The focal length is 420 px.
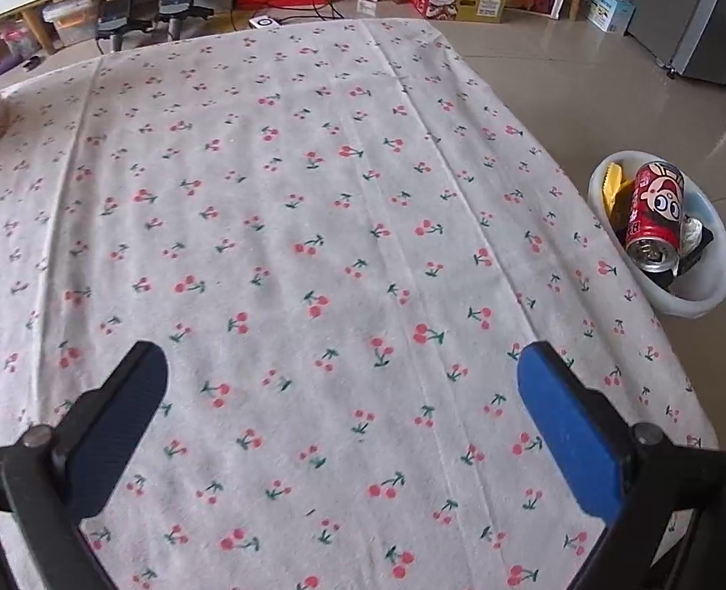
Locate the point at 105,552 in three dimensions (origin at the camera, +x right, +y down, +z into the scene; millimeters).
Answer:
(-129, 143, 159)

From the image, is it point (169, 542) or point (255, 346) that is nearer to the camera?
point (169, 542)

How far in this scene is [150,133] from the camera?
294mm

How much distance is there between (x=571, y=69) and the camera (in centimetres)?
101.1

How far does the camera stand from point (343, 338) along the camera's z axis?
23.5 centimetres

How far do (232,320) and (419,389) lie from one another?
0.112m

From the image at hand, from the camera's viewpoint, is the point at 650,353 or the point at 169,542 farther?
the point at 650,353

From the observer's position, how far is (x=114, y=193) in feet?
0.870

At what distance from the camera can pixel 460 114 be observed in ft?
1.106

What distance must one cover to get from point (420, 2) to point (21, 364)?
130.3 centimetres

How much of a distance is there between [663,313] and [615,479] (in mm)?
313

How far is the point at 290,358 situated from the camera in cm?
22.7

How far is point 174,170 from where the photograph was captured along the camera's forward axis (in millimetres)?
280

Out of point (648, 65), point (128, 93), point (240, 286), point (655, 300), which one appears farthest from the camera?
point (648, 65)

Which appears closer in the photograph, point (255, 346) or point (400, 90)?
point (255, 346)

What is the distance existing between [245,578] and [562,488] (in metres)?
0.171

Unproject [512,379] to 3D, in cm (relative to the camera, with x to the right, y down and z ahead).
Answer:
(8.6, 5.1, 23.0)

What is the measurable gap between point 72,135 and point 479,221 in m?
0.343

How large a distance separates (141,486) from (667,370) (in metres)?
0.338

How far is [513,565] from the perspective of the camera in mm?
178

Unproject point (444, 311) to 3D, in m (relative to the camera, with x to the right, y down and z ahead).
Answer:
(0.049, 0.010, 0.248)

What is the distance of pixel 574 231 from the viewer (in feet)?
0.966

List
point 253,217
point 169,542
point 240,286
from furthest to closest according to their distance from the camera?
point 253,217 → point 240,286 → point 169,542
